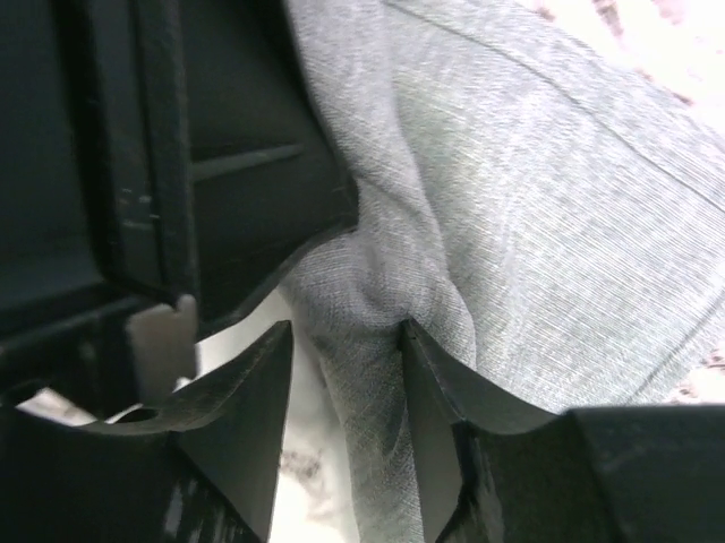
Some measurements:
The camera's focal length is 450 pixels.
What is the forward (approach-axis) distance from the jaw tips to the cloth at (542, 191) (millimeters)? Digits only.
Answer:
37
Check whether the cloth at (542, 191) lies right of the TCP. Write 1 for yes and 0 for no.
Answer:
1
